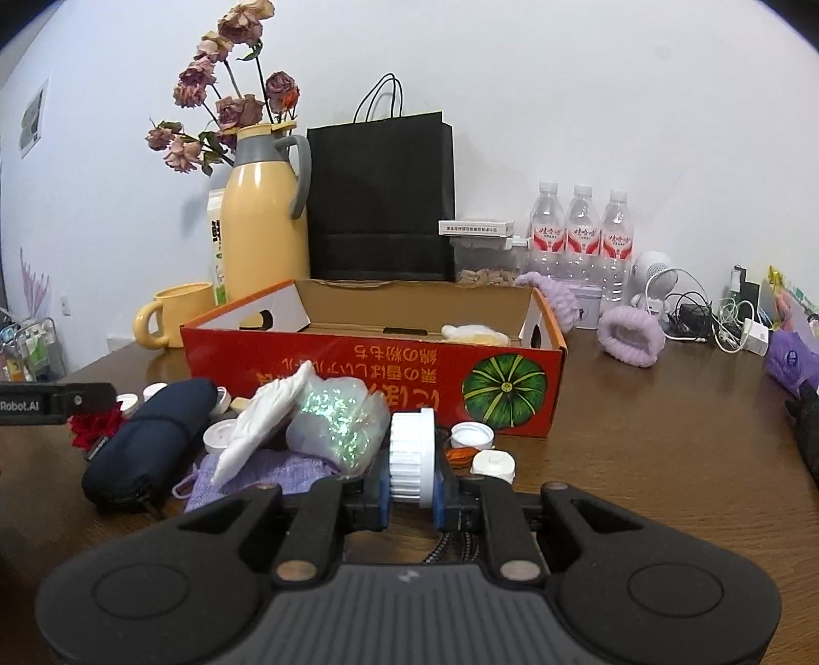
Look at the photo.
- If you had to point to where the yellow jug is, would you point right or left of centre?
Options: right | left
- left
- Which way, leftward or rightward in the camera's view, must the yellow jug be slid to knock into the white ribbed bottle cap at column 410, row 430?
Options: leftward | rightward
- rightward
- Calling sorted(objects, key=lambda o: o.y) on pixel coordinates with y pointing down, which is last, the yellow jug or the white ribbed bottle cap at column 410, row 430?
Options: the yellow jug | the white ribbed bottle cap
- the white ribbed bottle cap
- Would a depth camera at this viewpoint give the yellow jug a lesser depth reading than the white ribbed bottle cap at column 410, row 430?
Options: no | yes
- no
